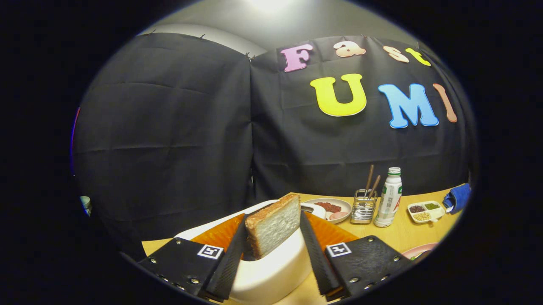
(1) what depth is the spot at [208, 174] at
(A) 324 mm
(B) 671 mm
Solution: (B) 671 mm
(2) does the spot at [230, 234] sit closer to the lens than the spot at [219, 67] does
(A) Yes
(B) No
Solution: (A) Yes
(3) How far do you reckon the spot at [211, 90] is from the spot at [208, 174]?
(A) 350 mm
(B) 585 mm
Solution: (B) 585 mm
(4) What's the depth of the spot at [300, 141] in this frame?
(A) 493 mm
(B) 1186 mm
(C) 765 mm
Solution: (C) 765 mm
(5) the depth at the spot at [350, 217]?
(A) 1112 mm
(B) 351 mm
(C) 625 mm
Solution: (B) 351 mm
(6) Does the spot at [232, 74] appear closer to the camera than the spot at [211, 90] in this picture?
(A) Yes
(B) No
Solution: (B) No
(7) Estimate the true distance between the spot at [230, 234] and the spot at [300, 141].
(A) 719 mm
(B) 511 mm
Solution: (A) 719 mm
